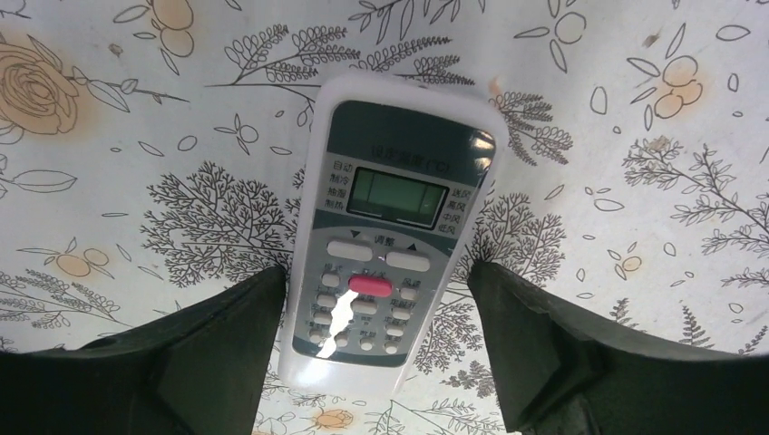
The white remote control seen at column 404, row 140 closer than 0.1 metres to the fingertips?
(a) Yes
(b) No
a
